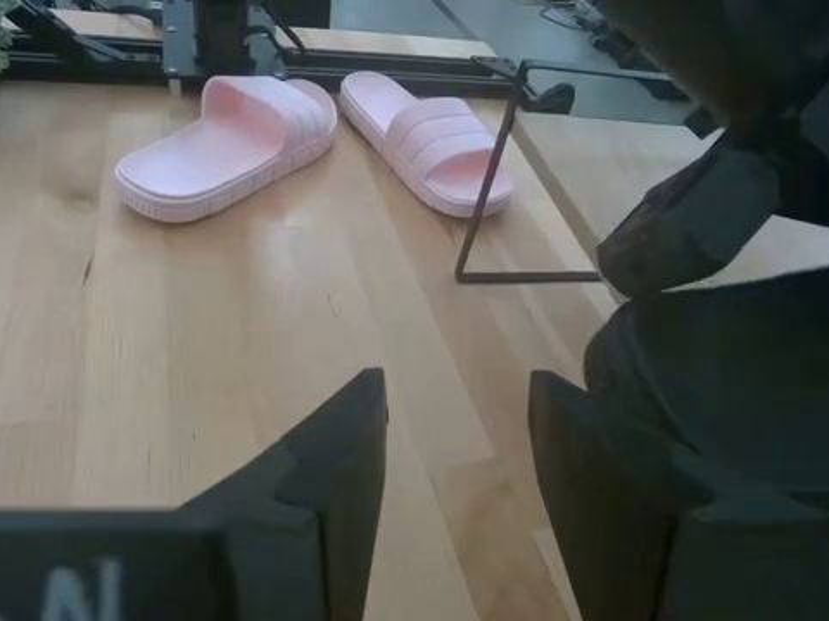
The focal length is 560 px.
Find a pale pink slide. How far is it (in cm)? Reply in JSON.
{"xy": [430, 137], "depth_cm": 51.6}
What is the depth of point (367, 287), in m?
0.434
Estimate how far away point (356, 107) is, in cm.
58.7
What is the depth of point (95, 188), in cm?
45.7
